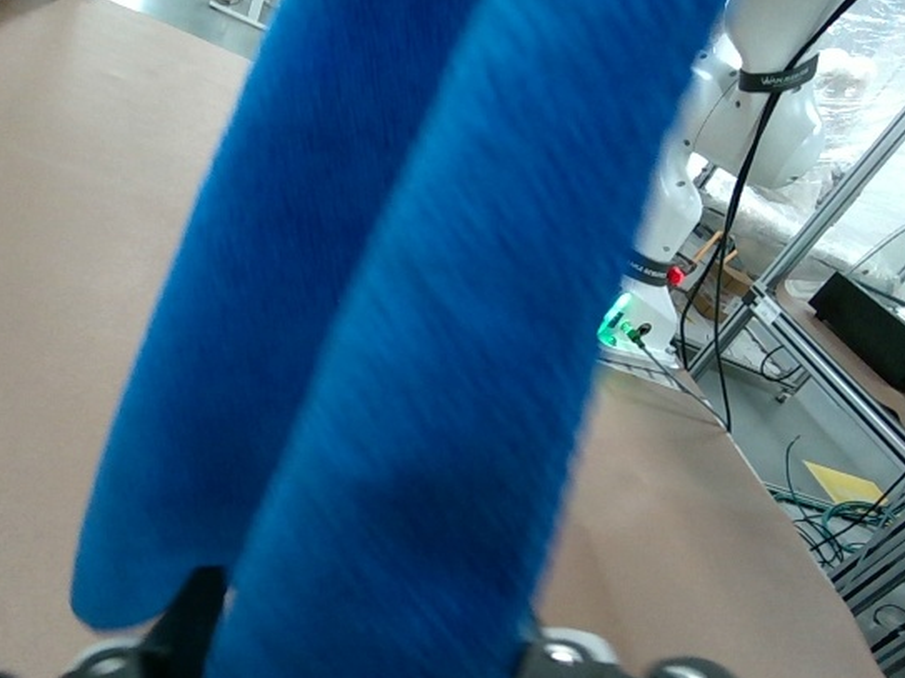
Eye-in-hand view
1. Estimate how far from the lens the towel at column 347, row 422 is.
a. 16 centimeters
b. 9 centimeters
b
